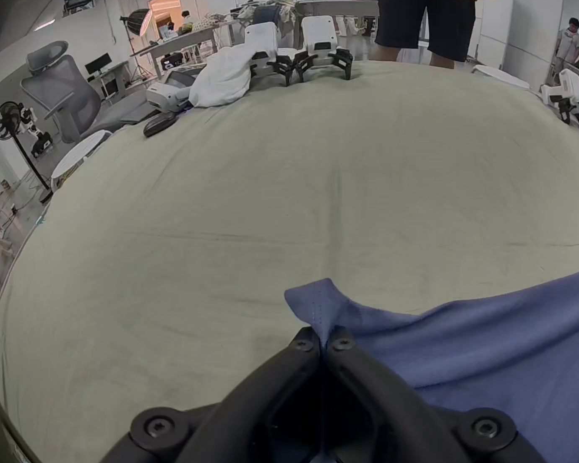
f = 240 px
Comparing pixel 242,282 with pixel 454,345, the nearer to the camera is pixel 454,345.
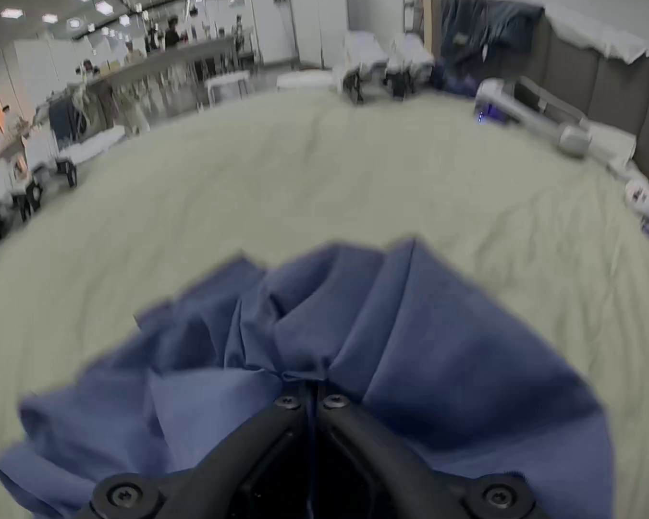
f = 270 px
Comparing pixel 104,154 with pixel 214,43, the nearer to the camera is pixel 104,154.
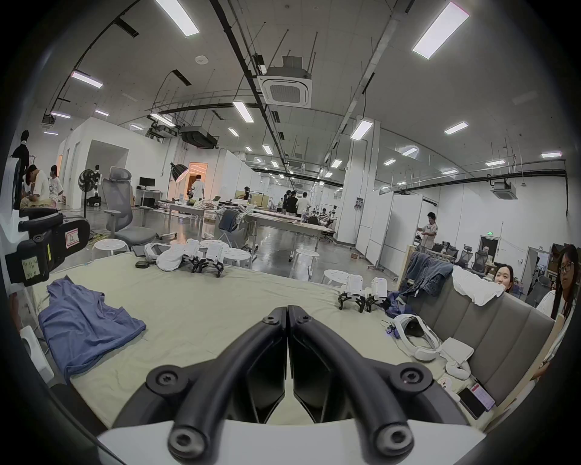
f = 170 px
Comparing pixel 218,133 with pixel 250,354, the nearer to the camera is pixel 250,354.
